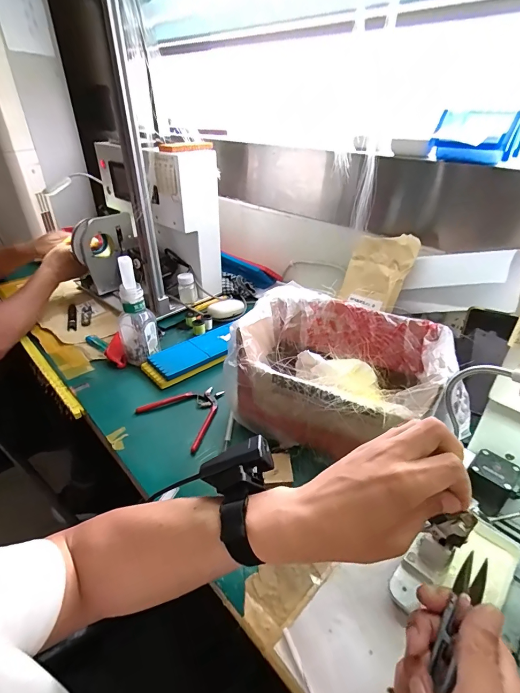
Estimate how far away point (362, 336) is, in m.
0.468
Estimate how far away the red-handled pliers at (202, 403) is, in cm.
60.7
